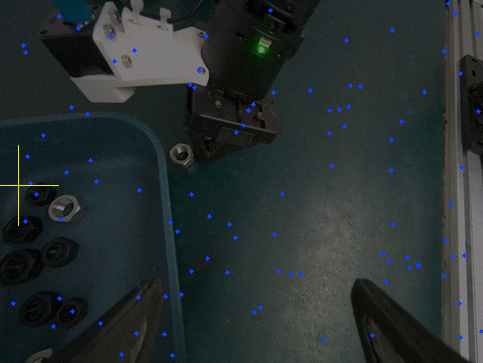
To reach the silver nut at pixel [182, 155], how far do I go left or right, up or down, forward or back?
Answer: 3.3 inches left, 0.2 inches up and 5.9 inches forward, relative to the hand.
